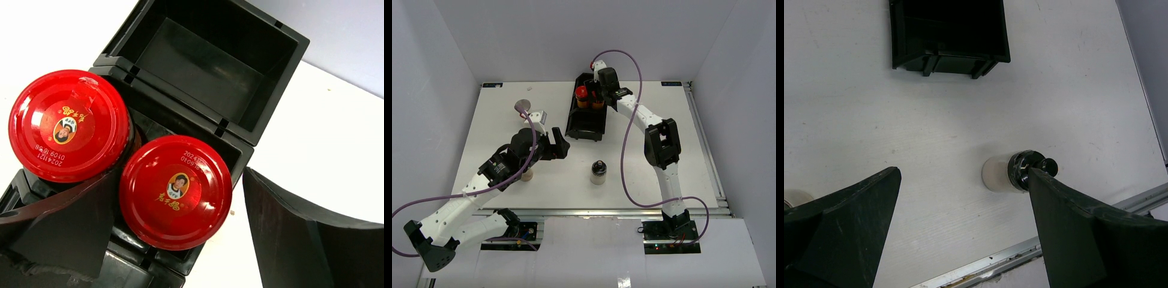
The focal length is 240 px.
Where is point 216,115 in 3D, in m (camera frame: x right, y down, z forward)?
(0.021, -0.027, 0.204)

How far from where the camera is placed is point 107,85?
5.28 inches

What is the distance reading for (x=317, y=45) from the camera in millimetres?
279

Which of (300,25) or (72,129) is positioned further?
(300,25)

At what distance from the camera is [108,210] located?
0.415ft

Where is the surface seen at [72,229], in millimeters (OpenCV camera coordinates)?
(-46, 31, 89)

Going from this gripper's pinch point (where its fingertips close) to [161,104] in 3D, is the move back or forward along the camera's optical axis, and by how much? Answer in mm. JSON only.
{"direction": "forward", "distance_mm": 52}

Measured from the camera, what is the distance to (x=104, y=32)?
0.283 m

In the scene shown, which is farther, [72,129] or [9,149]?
[9,149]

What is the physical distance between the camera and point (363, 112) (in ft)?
1.025

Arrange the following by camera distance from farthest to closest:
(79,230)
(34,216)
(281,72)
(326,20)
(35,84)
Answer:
(326,20)
(281,72)
(35,84)
(79,230)
(34,216)

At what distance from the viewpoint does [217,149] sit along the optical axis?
218 mm

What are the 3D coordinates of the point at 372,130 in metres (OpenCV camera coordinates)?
(0.242, -0.023, 0.311)

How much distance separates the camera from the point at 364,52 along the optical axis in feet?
0.866

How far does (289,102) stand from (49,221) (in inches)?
11.64

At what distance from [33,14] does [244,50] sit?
0.831 feet

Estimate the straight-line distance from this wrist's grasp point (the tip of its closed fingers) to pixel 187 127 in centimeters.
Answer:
8.1

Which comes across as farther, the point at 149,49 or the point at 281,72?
the point at 149,49

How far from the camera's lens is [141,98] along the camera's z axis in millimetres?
213

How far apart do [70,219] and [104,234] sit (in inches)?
1.51

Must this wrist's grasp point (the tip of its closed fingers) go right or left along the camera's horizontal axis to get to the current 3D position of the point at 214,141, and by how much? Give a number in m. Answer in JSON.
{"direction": "right", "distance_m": 0.026}

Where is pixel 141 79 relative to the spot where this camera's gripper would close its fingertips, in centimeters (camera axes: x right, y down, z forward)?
(-3.7, -7.5, 5.1)

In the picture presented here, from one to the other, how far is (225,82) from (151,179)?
0.198 m

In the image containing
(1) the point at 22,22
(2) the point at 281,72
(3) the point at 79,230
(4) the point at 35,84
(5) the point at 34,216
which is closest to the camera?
(5) the point at 34,216

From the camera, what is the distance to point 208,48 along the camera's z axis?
0.294 meters

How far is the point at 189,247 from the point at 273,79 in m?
0.186

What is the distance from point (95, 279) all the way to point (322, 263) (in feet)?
0.329
